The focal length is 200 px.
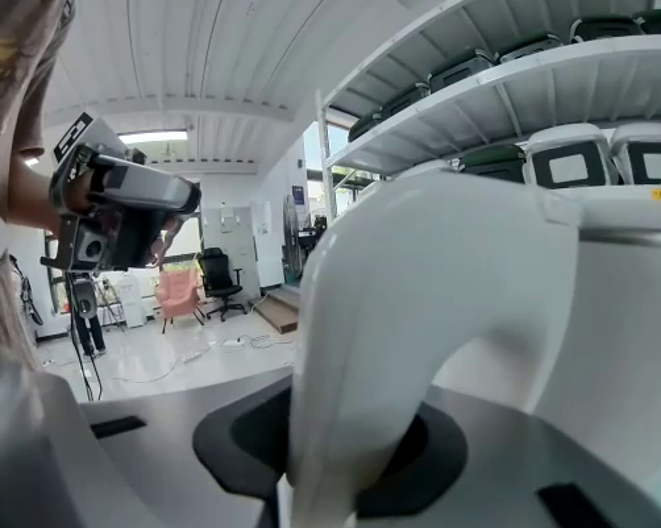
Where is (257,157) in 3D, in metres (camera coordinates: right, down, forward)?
(-1.511, -2.196, 3.721)

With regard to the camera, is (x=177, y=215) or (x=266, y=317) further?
(x=266, y=317)

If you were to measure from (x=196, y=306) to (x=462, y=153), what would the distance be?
3646mm

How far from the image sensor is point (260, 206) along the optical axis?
12.726 feet

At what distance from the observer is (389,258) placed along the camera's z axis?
46 millimetres

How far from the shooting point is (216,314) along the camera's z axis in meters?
3.119

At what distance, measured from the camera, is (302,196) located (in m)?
4.710

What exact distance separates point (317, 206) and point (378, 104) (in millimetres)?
4031

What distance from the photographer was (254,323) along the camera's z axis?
259.7 cm

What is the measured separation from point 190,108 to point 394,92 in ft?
7.376

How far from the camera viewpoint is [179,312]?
100.68 inches

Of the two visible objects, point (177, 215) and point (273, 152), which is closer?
point (177, 215)

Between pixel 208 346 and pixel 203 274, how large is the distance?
1384mm

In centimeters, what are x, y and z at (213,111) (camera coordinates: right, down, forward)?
(-141.0, -183.8, 187.6)

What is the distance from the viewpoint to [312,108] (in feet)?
7.148

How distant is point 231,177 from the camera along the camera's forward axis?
3.724 m

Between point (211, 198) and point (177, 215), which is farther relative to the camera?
point (211, 198)
